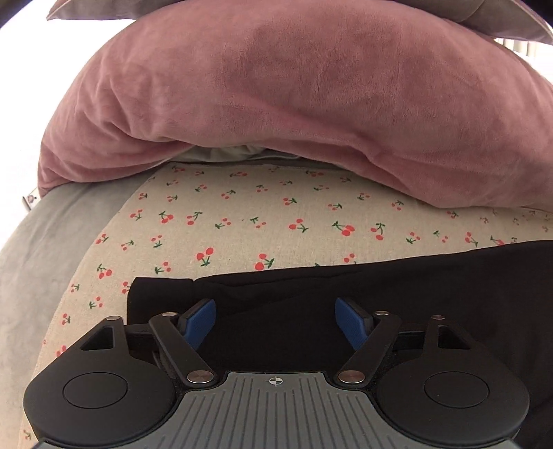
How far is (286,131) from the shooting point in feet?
0.597

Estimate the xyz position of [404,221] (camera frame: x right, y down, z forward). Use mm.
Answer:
(105, -15, 195)

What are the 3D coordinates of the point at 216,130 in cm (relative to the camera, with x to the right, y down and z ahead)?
(-4.7, -8.4, 18.4)

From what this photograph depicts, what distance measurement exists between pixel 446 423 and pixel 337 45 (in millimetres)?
196

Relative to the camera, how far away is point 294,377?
6.0cm

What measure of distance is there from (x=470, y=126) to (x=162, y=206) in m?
0.272

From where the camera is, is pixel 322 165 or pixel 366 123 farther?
pixel 322 165

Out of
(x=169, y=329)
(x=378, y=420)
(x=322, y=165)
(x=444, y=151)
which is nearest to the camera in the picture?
(x=378, y=420)

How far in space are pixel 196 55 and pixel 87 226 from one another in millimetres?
198

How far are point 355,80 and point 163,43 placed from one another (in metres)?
0.162

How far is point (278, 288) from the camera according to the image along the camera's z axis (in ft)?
0.485

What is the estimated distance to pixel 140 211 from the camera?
0.744 feet

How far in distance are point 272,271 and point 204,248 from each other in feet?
0.214

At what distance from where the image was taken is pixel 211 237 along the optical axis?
20.0 centimetres

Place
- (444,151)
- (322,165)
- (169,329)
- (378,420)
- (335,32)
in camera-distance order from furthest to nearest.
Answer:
(322,165)
(444,151)
(335,32)
(169,329)
(378,420)

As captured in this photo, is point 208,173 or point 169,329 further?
point 208,173

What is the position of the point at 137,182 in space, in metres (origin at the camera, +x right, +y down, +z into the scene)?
(-0.162, -0.066, 0.262)

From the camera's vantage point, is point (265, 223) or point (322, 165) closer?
point (265, 223)

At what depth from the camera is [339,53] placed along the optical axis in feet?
0.445

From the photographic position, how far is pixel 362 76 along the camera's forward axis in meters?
0.141

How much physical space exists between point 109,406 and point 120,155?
253mm

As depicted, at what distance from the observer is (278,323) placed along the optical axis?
0.448ft

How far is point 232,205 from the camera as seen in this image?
22.3cm
